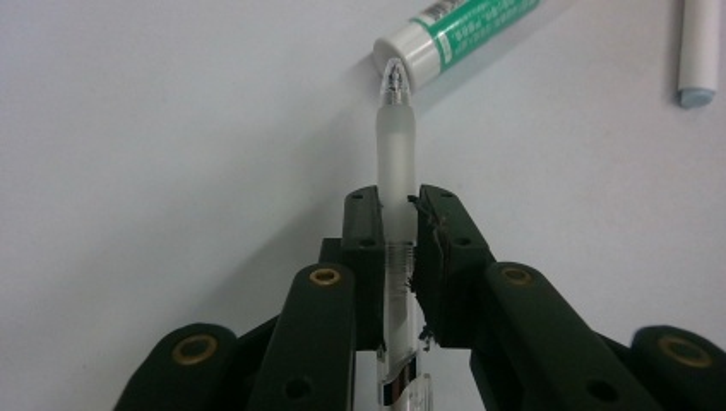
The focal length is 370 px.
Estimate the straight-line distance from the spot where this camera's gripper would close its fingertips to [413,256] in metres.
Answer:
0.022

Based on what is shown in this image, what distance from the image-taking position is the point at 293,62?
0.533ft

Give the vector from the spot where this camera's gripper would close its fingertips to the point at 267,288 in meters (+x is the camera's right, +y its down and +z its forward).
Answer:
(-0.045, 0.028, 0.026)

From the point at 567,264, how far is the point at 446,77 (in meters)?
0.092

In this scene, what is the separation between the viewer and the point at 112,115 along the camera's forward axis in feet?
0.503

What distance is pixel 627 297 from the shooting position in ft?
0.463

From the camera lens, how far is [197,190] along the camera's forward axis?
0.480ft

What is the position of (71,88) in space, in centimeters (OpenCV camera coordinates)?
(-12.4, -5.0, 15.6)

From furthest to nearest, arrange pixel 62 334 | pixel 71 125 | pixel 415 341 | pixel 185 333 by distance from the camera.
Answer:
1. pixel 71 125
2. pixel 62 334
3. pixel 415 341
4. pixel 185 333

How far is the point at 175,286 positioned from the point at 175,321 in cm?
1.2

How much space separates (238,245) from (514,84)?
0.442 feet

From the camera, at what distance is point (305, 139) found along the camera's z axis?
0.503 ft

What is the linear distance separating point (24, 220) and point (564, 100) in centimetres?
22.5

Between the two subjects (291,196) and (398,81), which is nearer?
(398,81)

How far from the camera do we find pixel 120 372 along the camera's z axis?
0.129 m

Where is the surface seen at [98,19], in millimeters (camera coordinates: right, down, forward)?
(-118, -84, 165)

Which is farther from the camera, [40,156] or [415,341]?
[40,156]

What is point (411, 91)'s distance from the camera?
0.151 meters

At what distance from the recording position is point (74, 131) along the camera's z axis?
0.496ft

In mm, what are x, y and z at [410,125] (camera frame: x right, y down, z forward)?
(12, -21, 95)

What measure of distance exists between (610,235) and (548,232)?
0.082ft

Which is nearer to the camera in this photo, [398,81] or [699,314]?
[398,81]

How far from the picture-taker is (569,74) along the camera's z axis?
0.166 metres

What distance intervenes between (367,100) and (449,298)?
0.105m

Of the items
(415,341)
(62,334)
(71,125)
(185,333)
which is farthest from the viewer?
(71,125)

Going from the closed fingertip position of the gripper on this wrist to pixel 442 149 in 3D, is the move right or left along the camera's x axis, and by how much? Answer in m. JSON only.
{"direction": "right", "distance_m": 0.023}

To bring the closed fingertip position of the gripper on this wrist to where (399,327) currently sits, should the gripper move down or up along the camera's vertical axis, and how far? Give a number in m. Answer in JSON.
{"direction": "down", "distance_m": 0.027}
